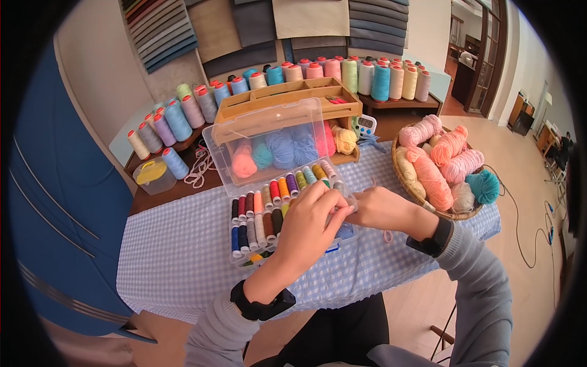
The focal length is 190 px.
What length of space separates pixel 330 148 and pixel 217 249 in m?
0.348

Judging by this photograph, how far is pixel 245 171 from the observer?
431 mm

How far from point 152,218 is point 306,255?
1.621 ft

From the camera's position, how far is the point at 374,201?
0.865 ft

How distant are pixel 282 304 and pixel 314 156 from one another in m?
0.318

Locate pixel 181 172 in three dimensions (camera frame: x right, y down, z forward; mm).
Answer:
(-345, -52, 498)

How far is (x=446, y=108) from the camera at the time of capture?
1950 millimetres

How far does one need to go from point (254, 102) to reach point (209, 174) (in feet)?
0.805

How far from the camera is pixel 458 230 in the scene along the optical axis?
19.9 cm

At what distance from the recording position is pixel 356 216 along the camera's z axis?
28.0 centimetres

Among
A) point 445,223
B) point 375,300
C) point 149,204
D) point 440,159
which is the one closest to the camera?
point 445,223

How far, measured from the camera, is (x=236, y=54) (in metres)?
0.451

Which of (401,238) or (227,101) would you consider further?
(227,101)

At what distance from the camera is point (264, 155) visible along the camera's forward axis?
0.431 m

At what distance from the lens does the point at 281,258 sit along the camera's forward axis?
0.224 metres

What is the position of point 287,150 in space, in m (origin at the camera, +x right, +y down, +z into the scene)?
(-0.016, -0.091, 0.431)

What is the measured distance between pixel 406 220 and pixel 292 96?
1.161 ft

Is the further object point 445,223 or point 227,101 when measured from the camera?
point 227,101

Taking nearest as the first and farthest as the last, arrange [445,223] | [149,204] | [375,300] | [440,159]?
[445,223]
[440,159]
[375,300]
[149,204]

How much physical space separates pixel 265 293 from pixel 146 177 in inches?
19.80

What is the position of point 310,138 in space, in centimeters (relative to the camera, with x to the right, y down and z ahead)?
(3.8, -12.0, 43.3)

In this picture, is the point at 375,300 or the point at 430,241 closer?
the point at 430,241

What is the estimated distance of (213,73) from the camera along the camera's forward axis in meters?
0.504
